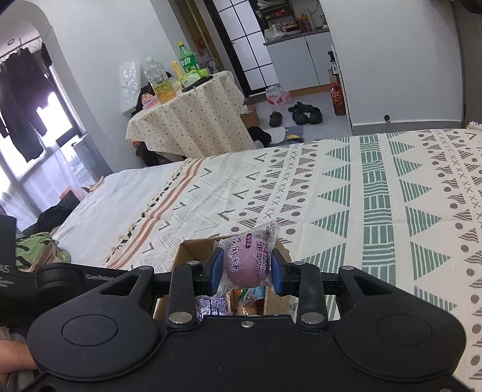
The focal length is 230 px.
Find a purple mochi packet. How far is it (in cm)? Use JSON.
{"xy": [245, 262], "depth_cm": 12.4}
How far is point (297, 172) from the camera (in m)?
0.56
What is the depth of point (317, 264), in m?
0.34
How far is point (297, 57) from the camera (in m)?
2.21
